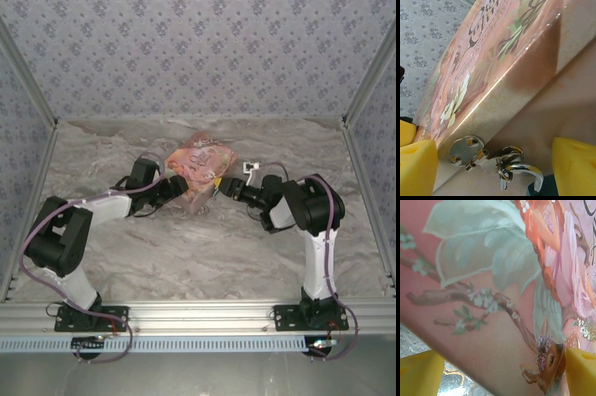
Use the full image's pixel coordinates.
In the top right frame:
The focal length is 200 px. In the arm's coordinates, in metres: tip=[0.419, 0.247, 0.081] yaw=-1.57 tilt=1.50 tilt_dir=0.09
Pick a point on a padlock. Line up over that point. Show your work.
Padlock: pixel (518, 167)
Going straight down, the gripper lands at: (494, 148)
Offset right in the picture: about 0.001 m
Offset up in the picture: about -0.006 m
Picture right, in the arm's axes = (cos(yaw), sin(yaw)) = (cos(-1.57), sin(-1.57)) = (0.001, -1.000)
Picture up, in the arm's axes = (-sin(yaw), cos(yaw)) = (1.000, 0.001)
Move = offset right * picture right + offset up * picture up = 0.001 * (0.001, -1.000) + (-0.006) * (1.000, 0.001) = (-0.006, -0.001) m
Target = tip + move = (0.419, 0.247) + (-0.006, -0.001) = (0.413, 0.246) m
Distance to move = sqrt((-0.006)^2 + (-0.001)^2) = 0.006 m
Lined up before the move (within 0.02 m)? 0.006 < 0.02, so yes
